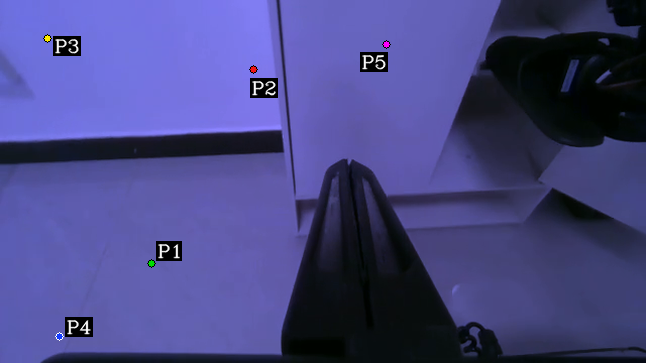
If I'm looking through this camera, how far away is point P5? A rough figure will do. 32 centimetres.
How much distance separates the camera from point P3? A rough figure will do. 51 centimetres.
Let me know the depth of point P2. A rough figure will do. 57 centimetres.
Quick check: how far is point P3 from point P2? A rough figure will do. 32 centimetres.
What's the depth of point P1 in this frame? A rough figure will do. 56 centimetres.
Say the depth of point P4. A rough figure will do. 49 centimetres.
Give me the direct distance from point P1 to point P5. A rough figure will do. 50 centimetres.
